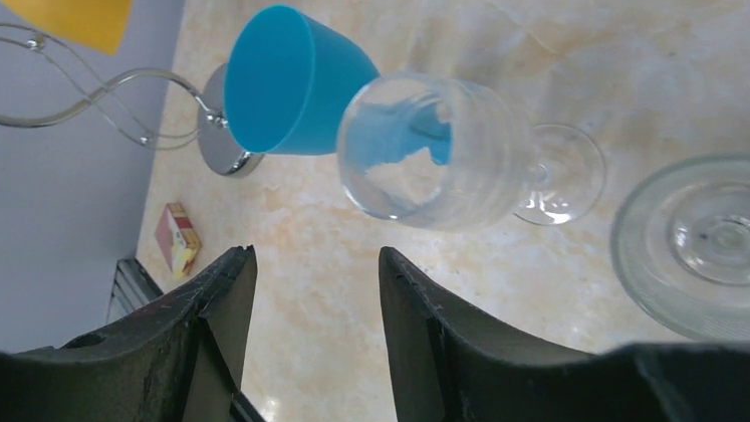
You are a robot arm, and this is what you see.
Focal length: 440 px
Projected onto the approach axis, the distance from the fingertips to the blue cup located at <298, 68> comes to 0.168 meters.
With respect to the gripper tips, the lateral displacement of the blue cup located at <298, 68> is 0.013 meters to the left.
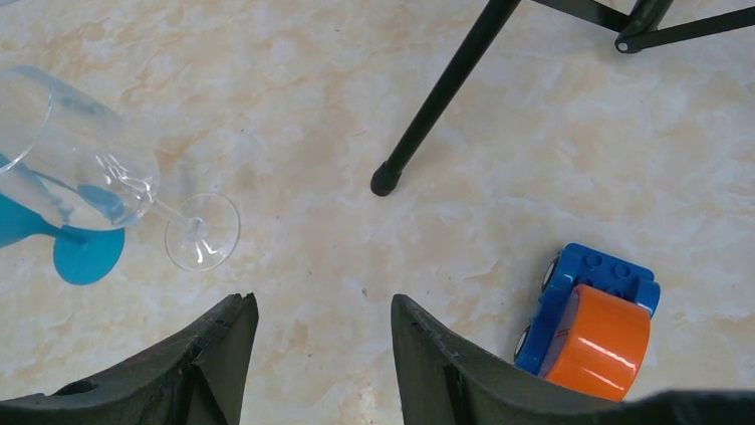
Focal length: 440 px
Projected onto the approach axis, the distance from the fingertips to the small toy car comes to 0.015 meters.
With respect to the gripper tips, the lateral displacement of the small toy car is 0.125 meters to the right.
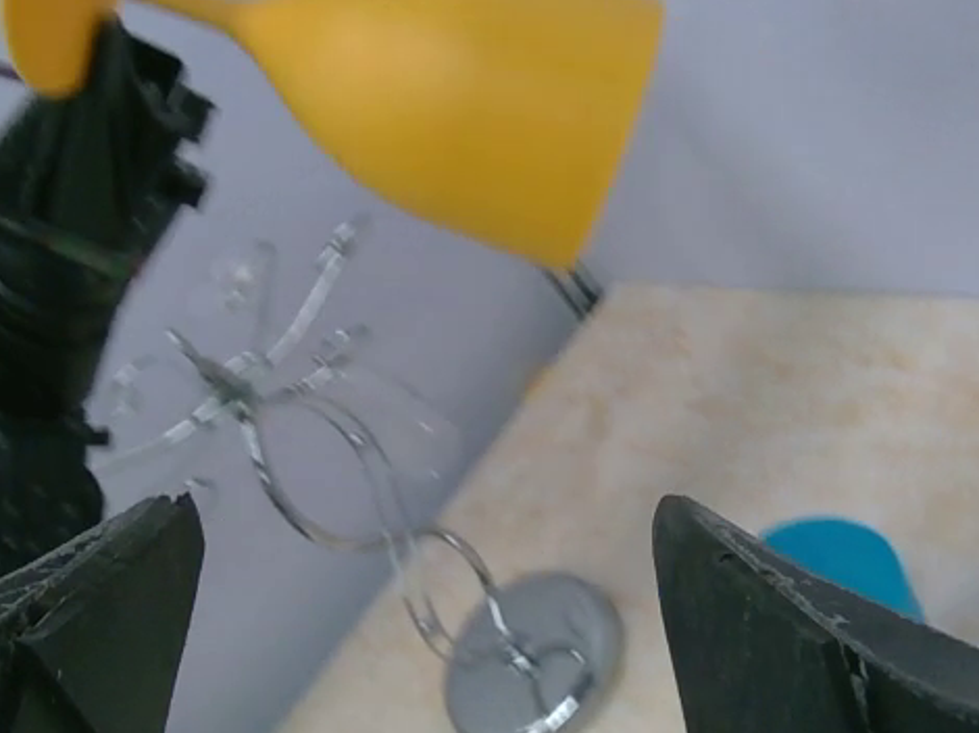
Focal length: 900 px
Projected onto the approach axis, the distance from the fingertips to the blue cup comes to 0.125 meters.
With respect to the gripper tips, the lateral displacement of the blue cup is 0.180 meters to the right.
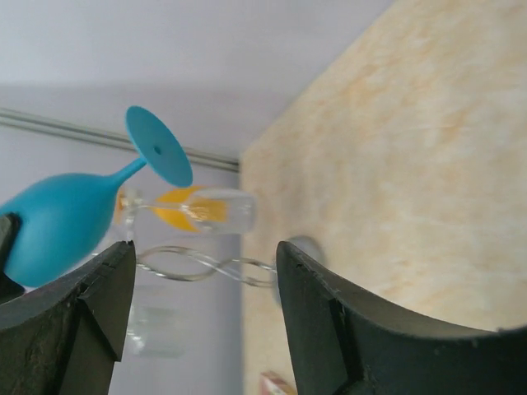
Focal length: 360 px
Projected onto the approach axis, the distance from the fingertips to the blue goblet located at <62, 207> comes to 0.098 meters.
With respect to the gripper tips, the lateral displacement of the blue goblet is 0.115 meters to the left.
